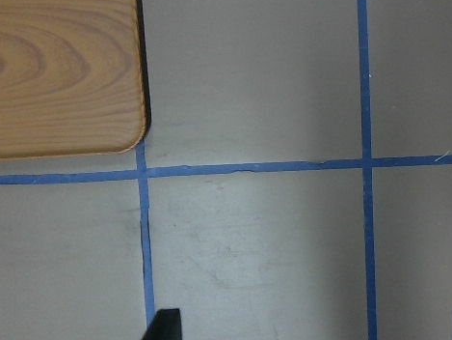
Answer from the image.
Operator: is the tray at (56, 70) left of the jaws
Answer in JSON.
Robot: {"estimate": true}
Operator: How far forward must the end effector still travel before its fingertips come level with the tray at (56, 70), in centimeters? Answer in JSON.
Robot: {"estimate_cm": 32.4}
